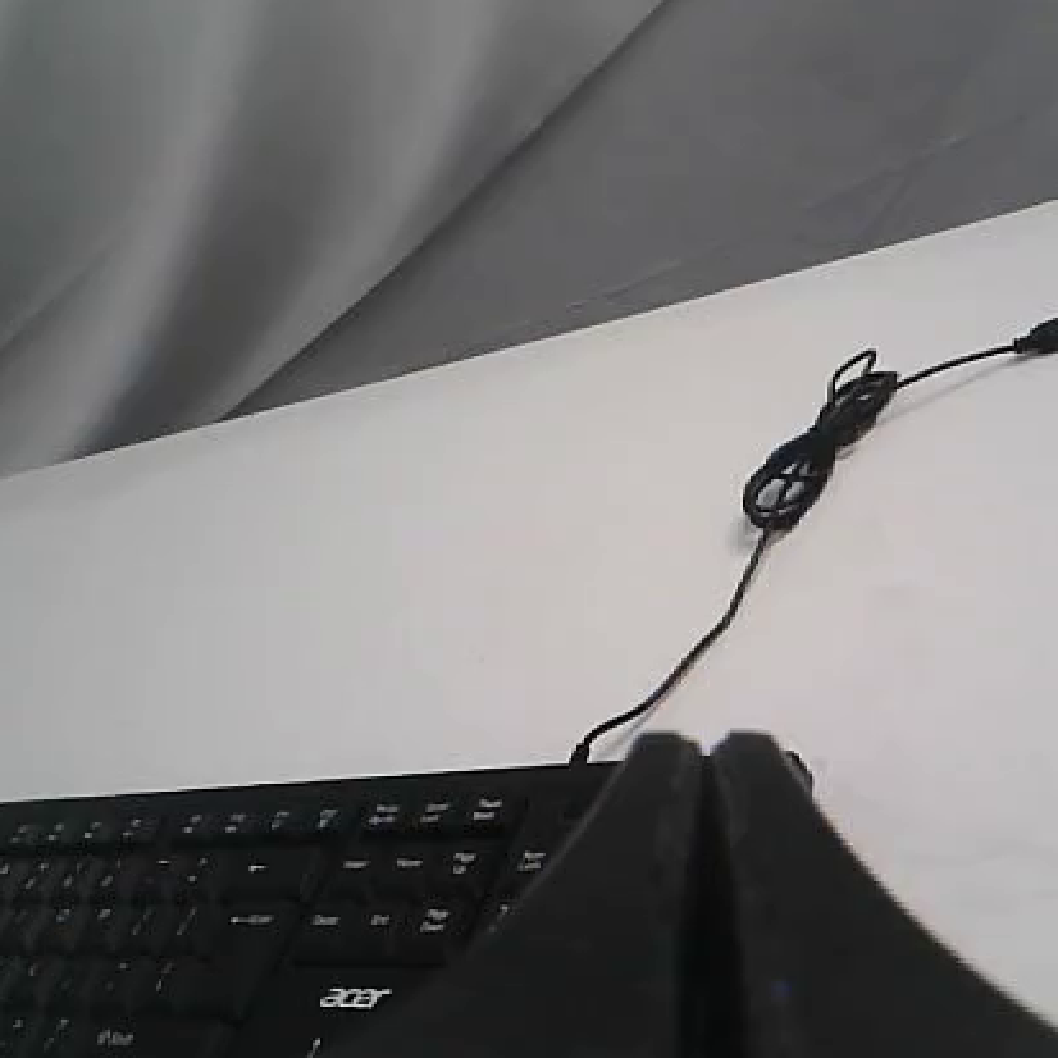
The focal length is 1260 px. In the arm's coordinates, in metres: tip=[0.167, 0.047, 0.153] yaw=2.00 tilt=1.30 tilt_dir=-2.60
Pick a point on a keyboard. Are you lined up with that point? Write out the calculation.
Keyboard: pixel (175, 920)
Spot straight below the gripper: below the picture
Gap right in the picture ≈ -0.230 m
Gap up in the picture ≈ 0.167 m
Picture right, in the arm's axes = (cos(yaw), sin(yaw)) = (cos(2.00), sin(2.00)) = (-0.416, 0.909)
Picture up, in the arm's axes = (-sin(yaw), cos(yaw)) = (-0.909, -0.416)
Move = gap right × picture right + gap up × picture up = -0.230 × (-0.416, 0.909) + 0.167 × (-0.909, -0.416) = (-0.056, -0.279) m
New position = tip + move = (0.167, 0.047) + (-0.056, -0.279) = (0.111, -0.232) m
Length of the move = √((-0.056)² + (-0.279)²) = 0.285 m
Lined up (within 0.02 m)? 0.285 ≥ 0.02, so no
